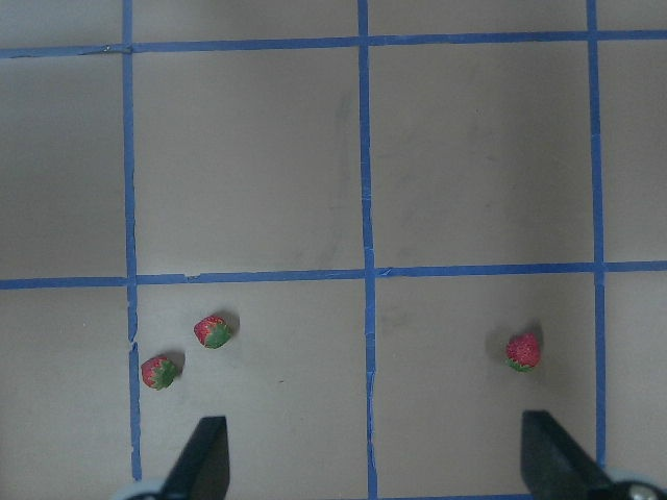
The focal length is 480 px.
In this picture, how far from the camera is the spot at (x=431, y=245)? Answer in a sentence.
The spot at (x=431, y=245) sits about 49.7 centimeters away.
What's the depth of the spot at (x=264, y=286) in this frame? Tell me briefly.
49.7 centimeters from the camera.
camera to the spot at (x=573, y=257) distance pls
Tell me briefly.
49.8 centimeters, roughly.
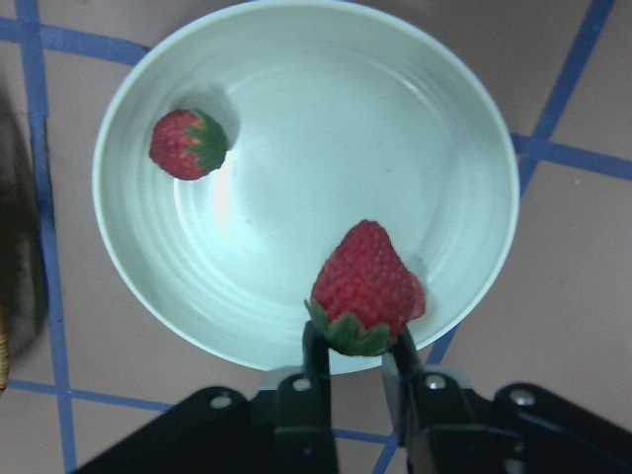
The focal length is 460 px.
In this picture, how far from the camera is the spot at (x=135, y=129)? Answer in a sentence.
The spot at (x=135, y=129) sits about 20.4 centimeters away.
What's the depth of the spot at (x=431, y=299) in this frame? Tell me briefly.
25.5 centimeters from the camera.
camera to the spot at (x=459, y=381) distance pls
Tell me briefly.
11.3 centimeters, roughly.
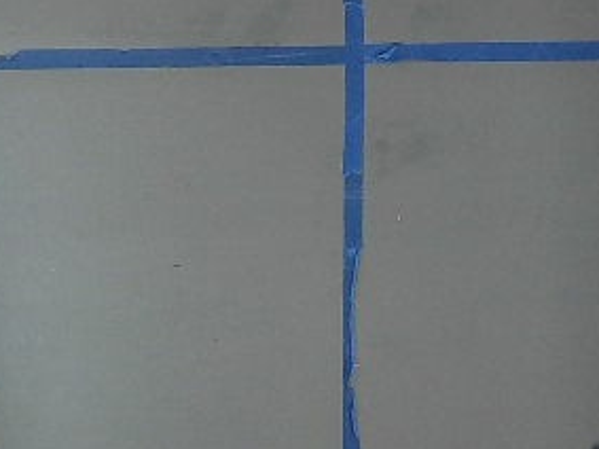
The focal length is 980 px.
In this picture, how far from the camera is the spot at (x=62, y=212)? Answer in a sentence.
The spot at (x=62, y=212) sits about 50.3 centimeters away.
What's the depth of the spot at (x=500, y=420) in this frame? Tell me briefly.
54.8 centimeters from the camera.
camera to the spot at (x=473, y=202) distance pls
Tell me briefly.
52.6 centimeters, roughly.
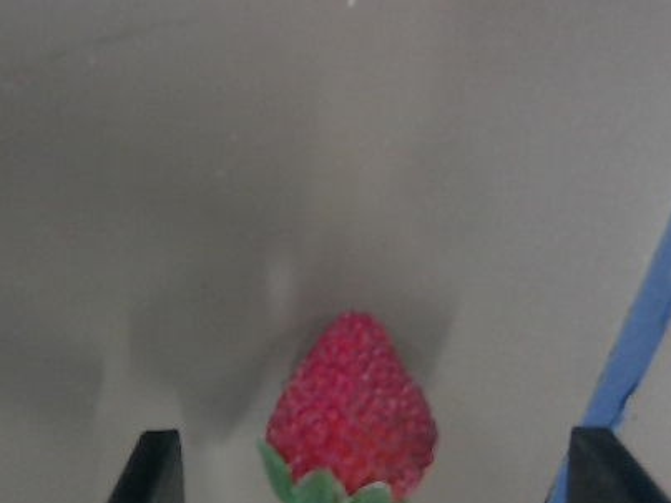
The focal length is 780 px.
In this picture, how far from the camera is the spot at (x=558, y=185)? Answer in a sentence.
The spot at (x=558, y=185) sits about 14.5 centimeters away.
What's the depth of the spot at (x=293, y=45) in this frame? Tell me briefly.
12.7 centimeters from the camera.
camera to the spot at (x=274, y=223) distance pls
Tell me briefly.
14.1 centimeters, roughly.
